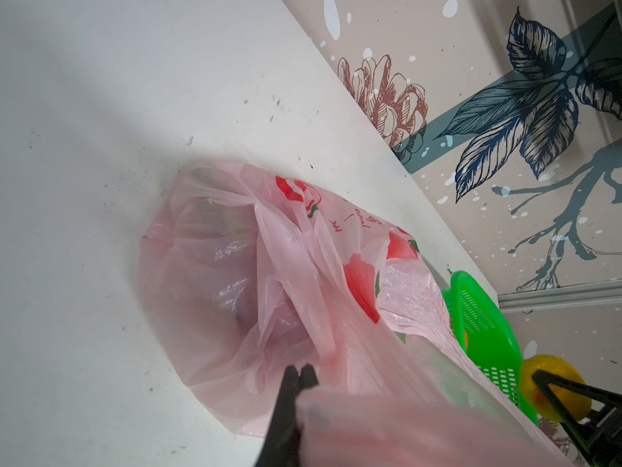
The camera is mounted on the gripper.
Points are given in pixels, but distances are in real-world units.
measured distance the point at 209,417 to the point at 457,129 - 645 mm.
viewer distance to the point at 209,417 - 206 mm.
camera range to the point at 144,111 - 235 mm.
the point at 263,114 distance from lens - 348 mm.
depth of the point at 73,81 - 200 mm.
